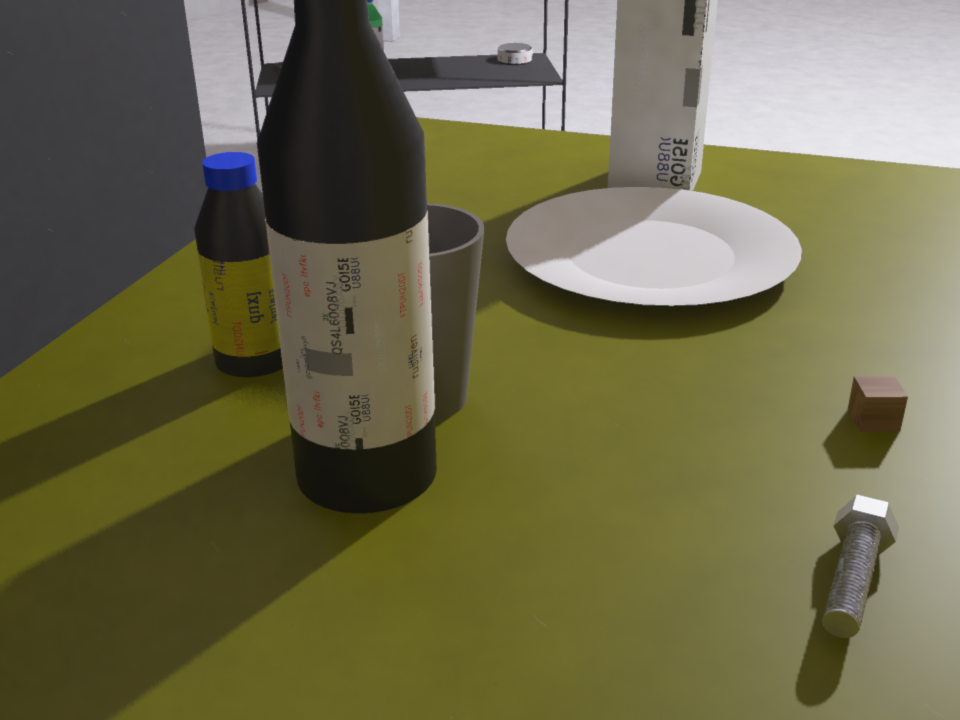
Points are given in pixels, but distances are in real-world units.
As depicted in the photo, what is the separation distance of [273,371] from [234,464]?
0.099 metres

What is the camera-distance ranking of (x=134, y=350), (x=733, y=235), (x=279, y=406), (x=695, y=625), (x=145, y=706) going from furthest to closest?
(x=733, y=235) > (x=134, y=350) > (x=279, y=406) > (x=695, y=625) > (x=145, y=706)

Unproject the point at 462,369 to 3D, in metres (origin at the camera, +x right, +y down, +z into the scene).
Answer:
(-0.010, 0.005, 0.617)

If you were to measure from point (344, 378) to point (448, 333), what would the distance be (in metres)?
0.098

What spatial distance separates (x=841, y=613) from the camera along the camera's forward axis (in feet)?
1.499

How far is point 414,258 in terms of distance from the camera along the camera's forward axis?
49.8 centimetres

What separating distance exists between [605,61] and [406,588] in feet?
11.436

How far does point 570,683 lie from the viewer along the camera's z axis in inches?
17.68

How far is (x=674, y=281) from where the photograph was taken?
77.1cm

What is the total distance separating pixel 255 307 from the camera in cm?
64.7

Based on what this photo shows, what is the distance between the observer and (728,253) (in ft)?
2.665

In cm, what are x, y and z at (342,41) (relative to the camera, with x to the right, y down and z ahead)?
(-5.8, -13.4, 45.1)

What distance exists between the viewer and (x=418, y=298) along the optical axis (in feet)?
1.673

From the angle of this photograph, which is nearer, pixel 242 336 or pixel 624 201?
pixel 242 336

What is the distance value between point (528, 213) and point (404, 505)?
0.367 m

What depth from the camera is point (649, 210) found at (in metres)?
0.877

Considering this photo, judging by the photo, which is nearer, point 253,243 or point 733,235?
point 253,243

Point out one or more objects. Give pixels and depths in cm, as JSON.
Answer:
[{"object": "block", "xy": [877, 403], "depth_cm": 60.0}, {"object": "plate", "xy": [653, 246], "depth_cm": 82.5}]
